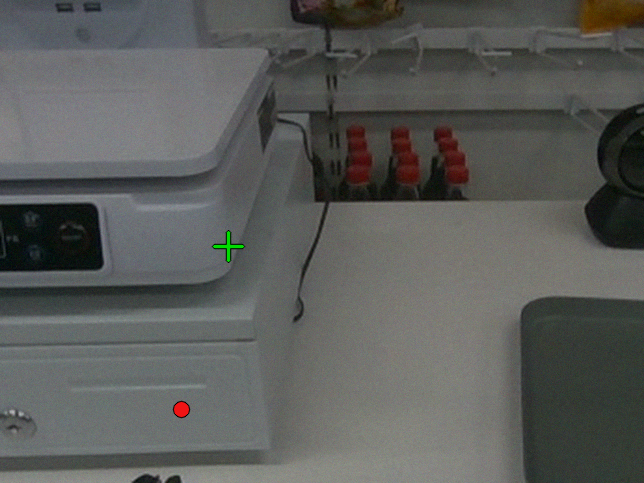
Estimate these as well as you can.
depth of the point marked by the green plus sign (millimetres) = 425
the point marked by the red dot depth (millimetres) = 442
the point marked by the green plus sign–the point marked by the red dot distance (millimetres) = 101
